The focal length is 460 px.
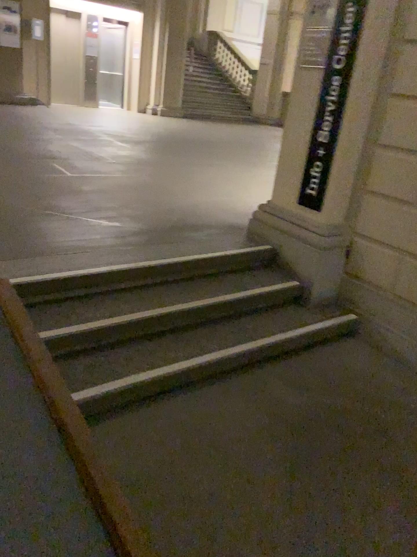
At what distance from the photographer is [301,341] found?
277cm

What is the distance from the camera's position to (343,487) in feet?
6.08

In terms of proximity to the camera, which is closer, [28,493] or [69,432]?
[28,493]

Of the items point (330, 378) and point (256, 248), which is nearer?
point (330, 378)

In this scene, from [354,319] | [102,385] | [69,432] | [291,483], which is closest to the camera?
[69,432]

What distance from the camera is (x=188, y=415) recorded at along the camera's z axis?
214cm

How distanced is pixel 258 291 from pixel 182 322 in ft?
1.76

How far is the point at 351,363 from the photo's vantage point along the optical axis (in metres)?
2.73

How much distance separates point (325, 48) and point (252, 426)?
2.23 metres

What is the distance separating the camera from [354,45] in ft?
8.59

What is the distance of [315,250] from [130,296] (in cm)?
121

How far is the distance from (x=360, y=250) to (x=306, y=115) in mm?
941

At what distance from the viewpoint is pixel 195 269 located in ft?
9.64

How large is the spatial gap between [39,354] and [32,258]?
986 millimetres

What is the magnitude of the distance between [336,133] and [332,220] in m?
0.54

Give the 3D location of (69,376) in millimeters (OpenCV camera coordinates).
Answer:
(-619, 465, 2064)

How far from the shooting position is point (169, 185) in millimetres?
4637

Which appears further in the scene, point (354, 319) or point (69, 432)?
point (354, 319)

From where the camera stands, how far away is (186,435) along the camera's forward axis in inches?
79.6

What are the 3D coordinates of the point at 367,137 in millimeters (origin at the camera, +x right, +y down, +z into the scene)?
(972, -824, 2812)

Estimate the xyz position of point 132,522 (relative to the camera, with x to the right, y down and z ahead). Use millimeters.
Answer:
(-256, 849, 1570)

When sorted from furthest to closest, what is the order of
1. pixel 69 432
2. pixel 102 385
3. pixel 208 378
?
pixel 208 378 > pixel 102 385 > pixel 69 432

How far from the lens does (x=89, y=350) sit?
2.24 m
